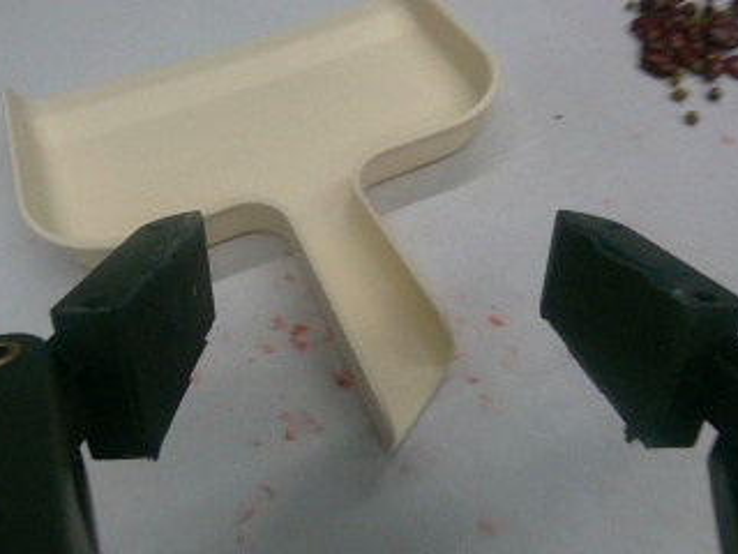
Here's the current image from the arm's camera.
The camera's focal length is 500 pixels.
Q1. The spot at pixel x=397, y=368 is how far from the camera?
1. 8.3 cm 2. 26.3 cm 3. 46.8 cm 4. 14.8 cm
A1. 4

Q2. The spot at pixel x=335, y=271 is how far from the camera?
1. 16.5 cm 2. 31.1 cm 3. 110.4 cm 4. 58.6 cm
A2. 1

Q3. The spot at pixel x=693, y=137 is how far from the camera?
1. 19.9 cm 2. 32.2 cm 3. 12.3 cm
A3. 1

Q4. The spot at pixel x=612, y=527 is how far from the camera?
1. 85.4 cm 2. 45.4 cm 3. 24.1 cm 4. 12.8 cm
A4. 4

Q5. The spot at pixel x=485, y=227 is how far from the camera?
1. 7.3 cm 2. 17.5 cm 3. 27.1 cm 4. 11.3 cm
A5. 2

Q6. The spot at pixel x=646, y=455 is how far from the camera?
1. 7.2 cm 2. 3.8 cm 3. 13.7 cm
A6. 3

